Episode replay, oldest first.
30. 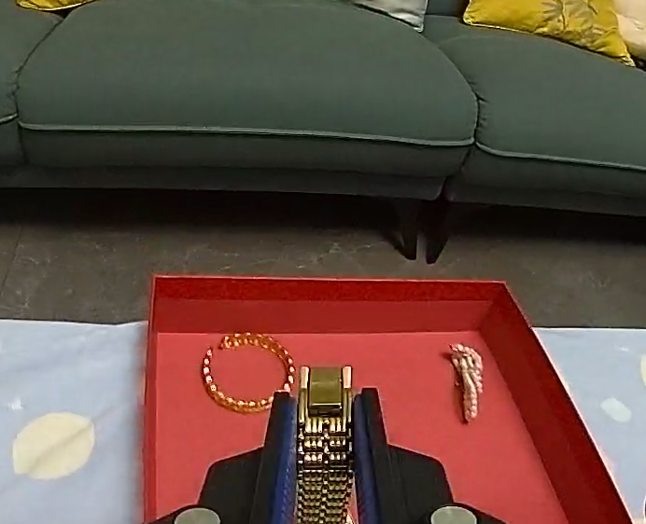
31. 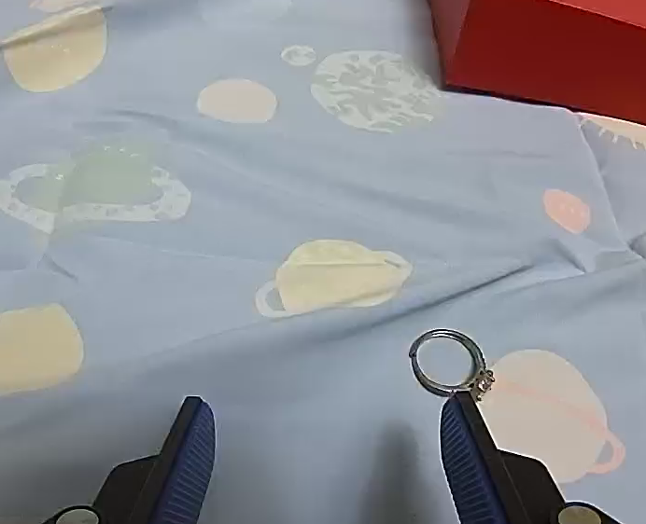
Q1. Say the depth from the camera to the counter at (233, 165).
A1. Somewhere near 18.7 cm.

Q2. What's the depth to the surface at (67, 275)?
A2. It's about 15.5 cm away.

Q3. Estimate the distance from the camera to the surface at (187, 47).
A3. Around 22.3 cm.

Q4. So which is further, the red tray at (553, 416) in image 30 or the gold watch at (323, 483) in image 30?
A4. Probably the red tray.

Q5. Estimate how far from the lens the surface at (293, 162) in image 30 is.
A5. It's 84.3 cm away.

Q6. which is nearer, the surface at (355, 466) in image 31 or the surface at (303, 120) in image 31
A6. The nearer one is the surface at (355, 466) in image 31.

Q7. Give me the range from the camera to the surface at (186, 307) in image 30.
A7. Its depth is about 35.0 cm.

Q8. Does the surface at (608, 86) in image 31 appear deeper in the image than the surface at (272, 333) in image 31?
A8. yep

